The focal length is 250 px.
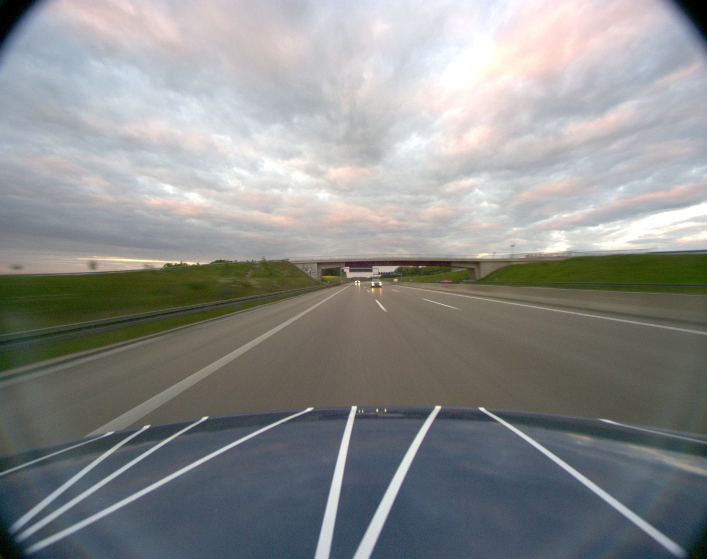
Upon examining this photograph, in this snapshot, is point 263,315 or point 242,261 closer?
point 263,315

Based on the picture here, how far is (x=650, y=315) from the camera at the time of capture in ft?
26.7

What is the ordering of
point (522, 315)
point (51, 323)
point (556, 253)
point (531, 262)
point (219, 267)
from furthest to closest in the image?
1. point (219, 267)
2. point (531, 262)
3. point (556, 253)
4. point (522, 315)
5. point (51, 323)

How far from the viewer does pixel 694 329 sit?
22.7ft

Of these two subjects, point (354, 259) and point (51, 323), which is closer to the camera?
point (51, 323)

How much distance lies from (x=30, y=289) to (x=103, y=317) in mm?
1896

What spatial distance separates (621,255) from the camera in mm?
35654

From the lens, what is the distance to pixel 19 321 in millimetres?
6653

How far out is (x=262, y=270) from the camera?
6185cm

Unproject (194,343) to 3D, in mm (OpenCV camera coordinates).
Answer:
(-4501, 1706, 6973)

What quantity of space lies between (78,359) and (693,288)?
122 ft

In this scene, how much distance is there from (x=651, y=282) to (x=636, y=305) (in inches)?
1145

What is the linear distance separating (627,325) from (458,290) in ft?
54.6

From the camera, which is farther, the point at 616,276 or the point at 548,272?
the point at 548,272

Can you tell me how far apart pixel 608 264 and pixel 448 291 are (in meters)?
27.8

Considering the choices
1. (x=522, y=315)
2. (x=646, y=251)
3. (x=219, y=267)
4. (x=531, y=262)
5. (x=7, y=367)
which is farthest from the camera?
(x=219, y=267)

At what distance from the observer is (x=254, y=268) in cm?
6351

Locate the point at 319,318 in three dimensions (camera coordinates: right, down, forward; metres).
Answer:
(-1.57, 1.58, 10.95)

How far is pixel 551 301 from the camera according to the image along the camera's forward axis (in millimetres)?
12426

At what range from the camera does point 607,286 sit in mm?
27614

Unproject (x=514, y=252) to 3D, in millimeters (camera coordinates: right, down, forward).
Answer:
(40132, -7357, 62548)

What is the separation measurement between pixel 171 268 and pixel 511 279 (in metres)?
82.1

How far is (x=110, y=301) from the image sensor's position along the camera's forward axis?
31.2 ft
